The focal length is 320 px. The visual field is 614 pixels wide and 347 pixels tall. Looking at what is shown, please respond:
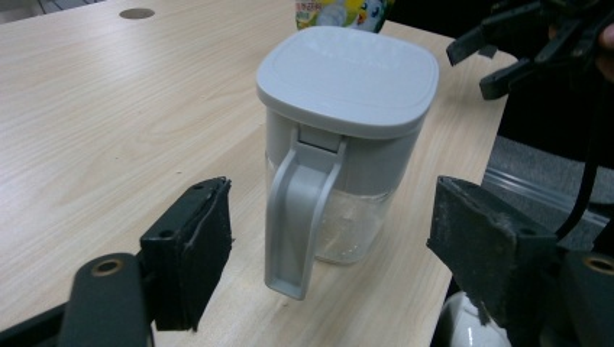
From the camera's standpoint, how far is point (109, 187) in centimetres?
22.8

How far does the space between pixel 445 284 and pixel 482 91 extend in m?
0.179

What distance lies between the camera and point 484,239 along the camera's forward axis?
7.4cm

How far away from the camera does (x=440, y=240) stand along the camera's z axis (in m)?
0.094

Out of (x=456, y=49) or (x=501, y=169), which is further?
(x=501, y=169)

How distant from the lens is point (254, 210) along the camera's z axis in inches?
8.80

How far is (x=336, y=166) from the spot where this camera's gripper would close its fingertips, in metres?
0.014

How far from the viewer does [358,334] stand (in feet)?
0.555

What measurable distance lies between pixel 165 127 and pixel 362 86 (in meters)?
0.214

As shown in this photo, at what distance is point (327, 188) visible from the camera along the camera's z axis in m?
0.123

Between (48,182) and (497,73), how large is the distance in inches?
14.47

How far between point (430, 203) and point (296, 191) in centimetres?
15.2

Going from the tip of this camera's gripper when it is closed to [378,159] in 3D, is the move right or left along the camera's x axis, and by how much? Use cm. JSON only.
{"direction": "right", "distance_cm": 2.0}

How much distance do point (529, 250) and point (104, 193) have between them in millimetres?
249

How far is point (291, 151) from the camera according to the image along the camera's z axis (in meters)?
0.127

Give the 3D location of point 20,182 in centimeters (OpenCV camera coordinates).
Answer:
(-20.6, 0.7, 22.4)

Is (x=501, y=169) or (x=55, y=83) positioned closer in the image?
(x=55, y=83)

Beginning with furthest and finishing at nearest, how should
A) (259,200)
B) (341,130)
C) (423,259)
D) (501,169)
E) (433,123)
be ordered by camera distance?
(501,169) → (433,123) → (259,200) → (423,259) → (341,130)

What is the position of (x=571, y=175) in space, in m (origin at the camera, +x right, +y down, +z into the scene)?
(1.065, 0.007, 1.256)

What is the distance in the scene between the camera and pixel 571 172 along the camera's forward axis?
126.6 centimetres

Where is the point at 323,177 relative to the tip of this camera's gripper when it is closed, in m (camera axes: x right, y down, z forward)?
(-0.003, -0.006, 0.014)

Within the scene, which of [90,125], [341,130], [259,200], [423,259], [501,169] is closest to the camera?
[341,130]

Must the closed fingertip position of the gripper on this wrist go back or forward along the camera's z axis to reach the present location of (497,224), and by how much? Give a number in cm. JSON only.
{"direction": "back", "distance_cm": 4.3}

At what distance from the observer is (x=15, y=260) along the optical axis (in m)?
0.183

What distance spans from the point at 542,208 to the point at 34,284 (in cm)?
136.9

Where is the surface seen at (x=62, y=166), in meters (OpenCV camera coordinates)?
(-0.187, -0.005, 0.238)

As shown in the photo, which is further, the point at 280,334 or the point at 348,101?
the point at 280,334
